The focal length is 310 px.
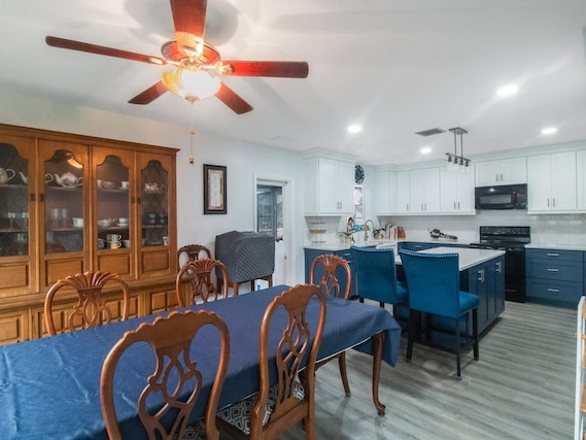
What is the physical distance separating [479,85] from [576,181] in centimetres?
355

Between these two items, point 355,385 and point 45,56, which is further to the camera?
point 355,385

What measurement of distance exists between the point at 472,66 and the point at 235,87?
1.79 meters

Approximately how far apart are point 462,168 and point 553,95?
1611 mm

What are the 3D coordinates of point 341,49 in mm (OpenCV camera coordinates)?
(311, -1103, 2021)

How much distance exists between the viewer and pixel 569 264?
15.2 ft

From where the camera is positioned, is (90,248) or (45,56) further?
(90,248)

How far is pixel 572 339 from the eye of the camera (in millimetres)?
3511

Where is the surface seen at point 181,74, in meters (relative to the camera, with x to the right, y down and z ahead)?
(-0.58, -0.76, 1.60)

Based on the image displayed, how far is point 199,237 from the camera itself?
12.6ft

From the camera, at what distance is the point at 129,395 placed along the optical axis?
1.11m

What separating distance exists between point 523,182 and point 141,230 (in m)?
5.81

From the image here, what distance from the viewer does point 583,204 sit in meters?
4.73

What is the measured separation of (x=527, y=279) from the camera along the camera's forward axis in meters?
4.98

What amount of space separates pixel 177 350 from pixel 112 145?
2.54 meters

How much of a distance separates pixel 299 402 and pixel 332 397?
93 centimetres

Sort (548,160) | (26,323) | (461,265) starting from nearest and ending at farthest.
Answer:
1. (26,323)
2. (461,265)
3. (548,160)

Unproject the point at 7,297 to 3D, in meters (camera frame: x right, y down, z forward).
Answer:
(-2.20, 0.60, 2.34)

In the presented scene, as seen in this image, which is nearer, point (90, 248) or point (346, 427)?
point (346, 427)

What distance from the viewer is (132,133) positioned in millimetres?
3334

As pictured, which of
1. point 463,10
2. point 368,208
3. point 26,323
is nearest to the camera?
point 463,10

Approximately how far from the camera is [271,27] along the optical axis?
176cm

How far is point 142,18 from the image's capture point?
5.40ft
